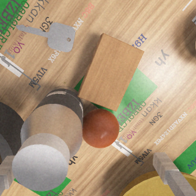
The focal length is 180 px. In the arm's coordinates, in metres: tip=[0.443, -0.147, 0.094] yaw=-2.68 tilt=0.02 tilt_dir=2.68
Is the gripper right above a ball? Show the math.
Ball: at (100, 128)
Where the gripper would land: (86, 138)
Gap right in the image ≈ 0.013 m
Gap up in the image ≈ 0.013 m
Image right, in the arm's axes = (cos(yaw), sin(yaw)) = (cos(-2.68), sin(-2.68)) = (-0.895, -0.445)
Image up, in the arm's axes = (-sin(yaw), cos(yaw)) = (0.445, -0.895)
Move = gap right × image right + gap up × image up = 0.013 × (-0.895, -0.445) + 0.013 × (0.445, -0.895) = (-0.006, -0.017) m
Target = tip + move = (0.443, -0.147) + (-0.006, -0.017) = (0.437, -0.164) m
Length of the move = √((-0.006)² + (-0.017)²) = 0.018 m
Lined up (within 0.02 m)? 0.018 < 0.02, so yes
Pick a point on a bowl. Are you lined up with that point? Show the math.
Bowl: at (162, 193)
Where the gripper would land: (86, 138)
Gap right in the image ≈ 0.104 m
Gap up in the image ≈ -0.106 m
Image right, in the arm's axes = (cos(yaw), sin(yaw)) = (cos(-2.68), sin(-2.68)) = (-0.895, -0.445)
Image up, in the arm's axes = (-sin(yaw), cos(yaw)) = (0.445, -0.895)
Move = gap right × image right + gap up × image up = 0.104 × (-0.895, -0.445) + (-0.106) × (0.445, -0.895) = (-0.140, 0.049) m
Target = tip + move = (0.443, -0.147) + (-0.140, 0.049) = (0.303, -0.098) m
Length of the move = √((-0.140)² + 0.049²) = 0.148 m
Lined up (within 0.02 m)? 0.148 ≥ 0.02, so no
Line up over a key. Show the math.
Key: at (54, 35)
Where the gripper would land: (86, 138)
Gap right in the image ≈ -0.032 m
Gap up in the image ≈ 0.100 m
Image right, in the arm's axes = (cos(yaw), sin(yaw)) = (cos(-2.68), sin(-2.68)) = (-0.895, -0.445)
Image up, in the arm's axes = (-sin(yaw), cos(yaw)) = (0.445, -0.895)
Move = gap right × image right + gap up × image up = -0.032 × (-0.895, -0.445) + 0.100 × (0.445, -0.895) = (0.073, -0.075) m
Target = tip + move = (0.443, -0.147) + (0.073, -0.075) = (0.516, -0.222) m
Length of the move = √(0.073² + (-0.075)²) = 0.105 m
Lined up before moving (within 0.02 m)? 0.105 ≥ 0.02, so no
